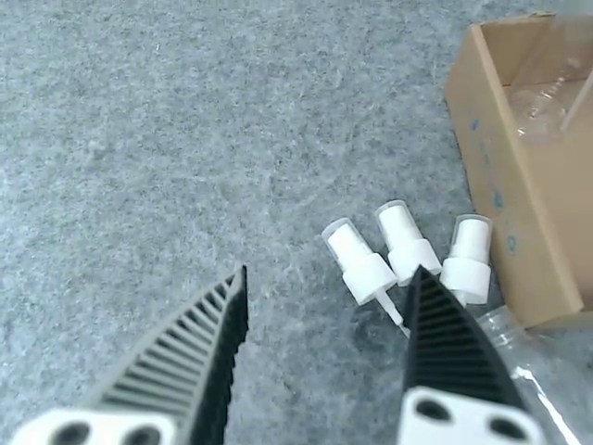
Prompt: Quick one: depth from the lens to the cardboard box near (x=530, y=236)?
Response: 0.183m

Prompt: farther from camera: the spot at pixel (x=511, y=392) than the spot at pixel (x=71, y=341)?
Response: nope

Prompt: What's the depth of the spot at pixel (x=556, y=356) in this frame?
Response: 0.193m

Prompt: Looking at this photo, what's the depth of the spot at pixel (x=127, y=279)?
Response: 0.220m

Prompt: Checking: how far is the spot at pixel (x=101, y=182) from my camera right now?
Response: 0.242m

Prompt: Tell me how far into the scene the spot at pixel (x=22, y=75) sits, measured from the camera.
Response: 0.273m

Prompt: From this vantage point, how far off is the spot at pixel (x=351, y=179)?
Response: 0.236m

